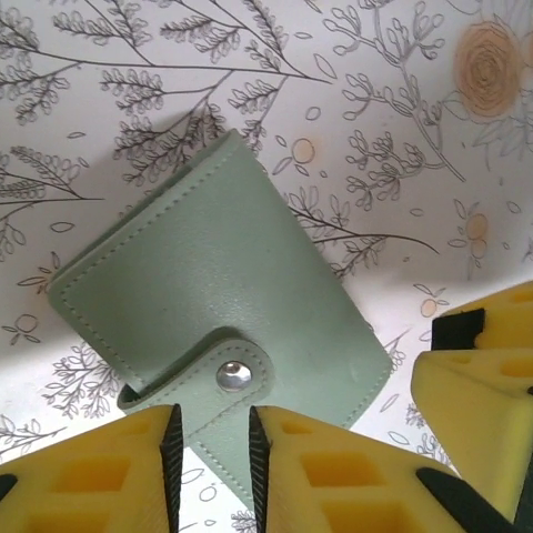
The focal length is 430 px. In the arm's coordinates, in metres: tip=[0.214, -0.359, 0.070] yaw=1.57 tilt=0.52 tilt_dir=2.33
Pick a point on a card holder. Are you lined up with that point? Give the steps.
Card holder: pixel (208, 297)
Where the gripper would land: (174, 379)
Offset right in the picture ≈ 0.011 m
Offset up in the picture ≈ 0.023 m
Picture right, in the arm's axes = (cos(yaw), sin(yaw)) = (cos(1.57), sin(1.57)) = (0.001, 1.000)
Picture up, in the arm's axes = (-sin(yaw), cos(yaw)) = (-1.000, 0.001)
Move = offset right · picture right + offset up · picture up = 0.011 · (0.001, 1.000) + 0.023 · (-1.000, 0.001) = (-0.023, 0.011) m
Goal = tip + move = (0.214, -0.359) + (-0.023, 0.011) = (0.191, -0.348) m
Length of the move = √((-0.023)² + 0.011²) = 0.025 m
Lined up (within 0.02 m)? 0.025 ≥ 0.02, so no
